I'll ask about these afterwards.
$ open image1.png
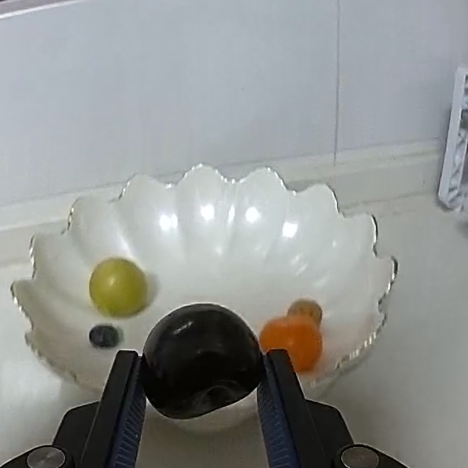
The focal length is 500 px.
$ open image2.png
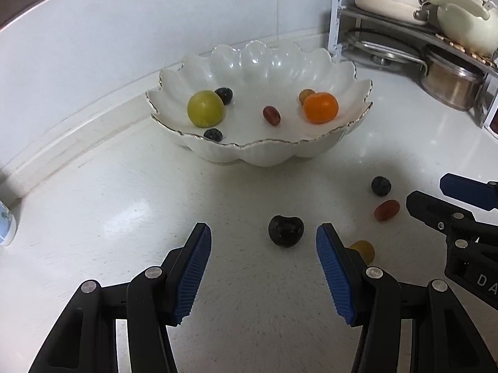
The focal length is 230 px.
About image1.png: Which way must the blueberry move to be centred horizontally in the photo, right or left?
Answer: Right
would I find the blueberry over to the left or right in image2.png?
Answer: Right
